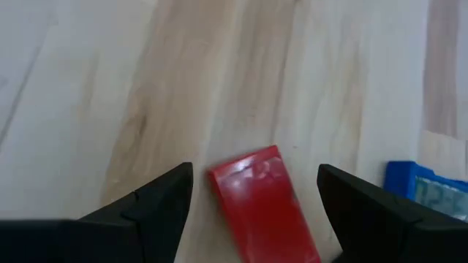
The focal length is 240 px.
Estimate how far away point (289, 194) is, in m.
0.116
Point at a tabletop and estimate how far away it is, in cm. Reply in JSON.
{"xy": [110, 87], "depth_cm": 11.6}
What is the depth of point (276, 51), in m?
0.138
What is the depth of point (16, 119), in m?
0.106
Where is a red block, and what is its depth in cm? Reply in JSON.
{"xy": [261, 201], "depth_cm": 11.1}
